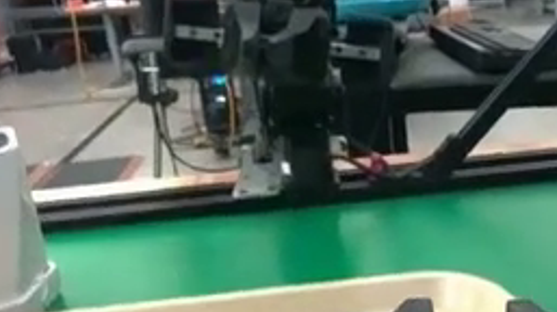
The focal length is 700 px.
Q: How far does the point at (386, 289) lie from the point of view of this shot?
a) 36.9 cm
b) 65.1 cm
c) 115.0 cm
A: b
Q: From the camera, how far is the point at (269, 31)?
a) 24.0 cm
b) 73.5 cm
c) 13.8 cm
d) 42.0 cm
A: b
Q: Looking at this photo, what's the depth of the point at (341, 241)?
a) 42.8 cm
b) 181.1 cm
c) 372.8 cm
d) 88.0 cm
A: d
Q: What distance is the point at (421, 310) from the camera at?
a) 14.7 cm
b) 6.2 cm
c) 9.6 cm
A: c
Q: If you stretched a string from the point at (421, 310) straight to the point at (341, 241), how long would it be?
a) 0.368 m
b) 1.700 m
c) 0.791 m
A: c
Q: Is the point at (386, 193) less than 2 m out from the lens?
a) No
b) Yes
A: b
